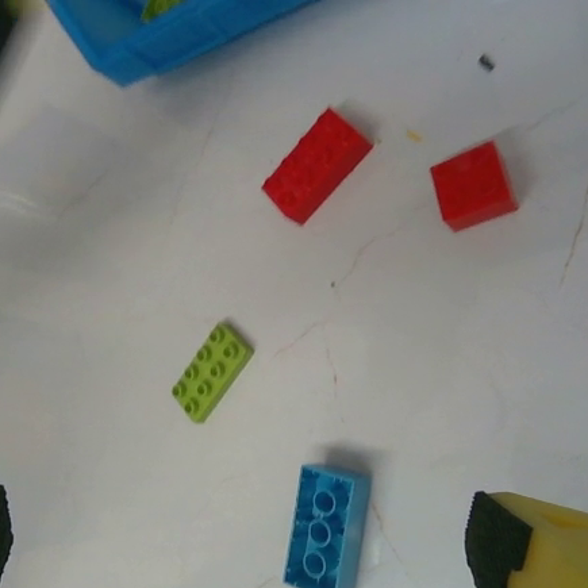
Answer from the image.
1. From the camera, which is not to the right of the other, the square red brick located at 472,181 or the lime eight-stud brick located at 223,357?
The lime eight-stud brick.
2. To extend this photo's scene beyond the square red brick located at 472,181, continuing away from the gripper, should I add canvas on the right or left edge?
Right.
